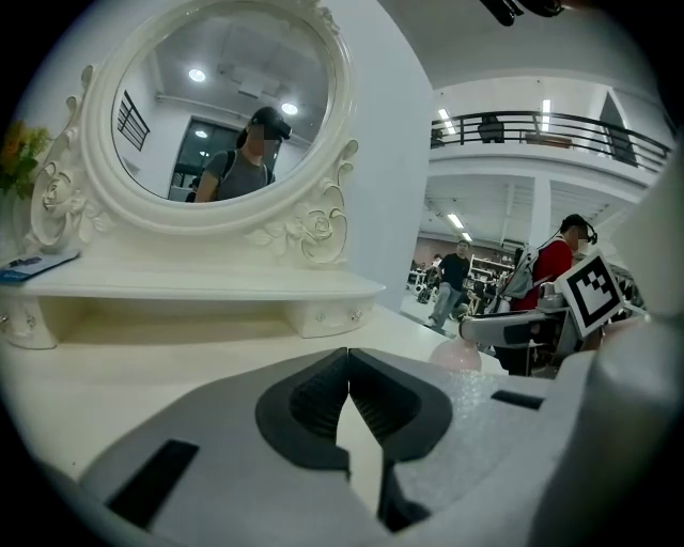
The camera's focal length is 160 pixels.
**Question:** The pink bottle near (461, 352) vs the surface at (368, 314), which is nearer the lens?
[a] the pink bottle near (461, 352) [b] the surface at (368, 314)
**Answer:** a

**Question:** If you measured from the camera, would the surface at (419, 342) or the surface at (401, 390) be closer?
[a] the surface at (401, 390) [b] the surface at (419, 342)
**Answer:** a

**Question:** is the surface at (324, 199) closer than 20 centimeters to the camera
[a] No [b] Yes
**Answer:** a

**Question:** Where along the depth axis is the surface at (207, 205), counting from the camera?
[a] 12.9 centimeters [b] 18.9 centimeters
**Answer:** b

**Question:** Given 30 centimeters, is the surface at (379, 298) nearer the camera than that?
[a] No [b] Yes
**Answer:** a

**Question:** Report the depth value at the surface at (247, 141).
[a] 5.5 centimeters [b] 10.8 centimeters [c] 41.5 centimeters [d] 21.2 centimeters
**Answer:** d

**Question:** In three-dimensional space, how far apart are the surface at (207, 205) and the pink bottle near (461, 352)?
[a] 21.2 centimeters [b] 41.3 centimeters
**Answer:** b

